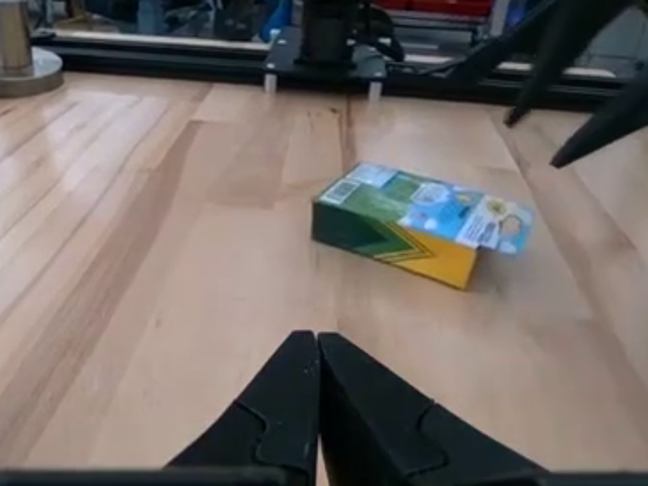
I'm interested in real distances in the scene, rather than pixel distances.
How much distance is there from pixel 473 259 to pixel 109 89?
425 mm

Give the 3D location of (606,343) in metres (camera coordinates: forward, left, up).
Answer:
(0.296, -0.138, -0.050)

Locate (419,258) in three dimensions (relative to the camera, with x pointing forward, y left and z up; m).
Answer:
(0.324, -0.052, -0.009)

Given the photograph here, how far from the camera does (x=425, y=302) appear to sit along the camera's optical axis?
1.014ft

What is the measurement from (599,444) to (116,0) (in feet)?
7.992

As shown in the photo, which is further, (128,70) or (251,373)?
(128,70)

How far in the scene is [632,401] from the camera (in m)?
0.262

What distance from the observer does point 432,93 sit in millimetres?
611

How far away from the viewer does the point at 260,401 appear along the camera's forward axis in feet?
0.245

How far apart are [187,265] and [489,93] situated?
417 millimetres

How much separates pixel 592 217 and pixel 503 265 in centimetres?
10.7

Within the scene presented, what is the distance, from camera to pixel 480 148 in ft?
1.658

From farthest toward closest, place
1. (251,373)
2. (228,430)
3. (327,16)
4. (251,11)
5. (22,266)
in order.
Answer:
1. (251,11)
2. (327,16)
3. (22,266)
4. (251,373)
5. (228,430)

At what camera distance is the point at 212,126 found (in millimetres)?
498

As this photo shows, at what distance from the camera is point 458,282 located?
0.320 metres

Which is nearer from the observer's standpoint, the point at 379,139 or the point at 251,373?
the point at 251,373

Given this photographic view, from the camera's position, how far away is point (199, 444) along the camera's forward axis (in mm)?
63

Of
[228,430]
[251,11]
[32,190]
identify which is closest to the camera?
[228,430]

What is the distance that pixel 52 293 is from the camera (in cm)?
28.3

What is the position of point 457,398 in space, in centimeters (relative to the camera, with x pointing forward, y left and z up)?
(25.3, -5.7, -6.7)

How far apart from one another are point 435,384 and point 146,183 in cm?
24.7

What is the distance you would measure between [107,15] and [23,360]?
2424mm

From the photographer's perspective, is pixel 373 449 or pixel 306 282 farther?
pixel 306 282
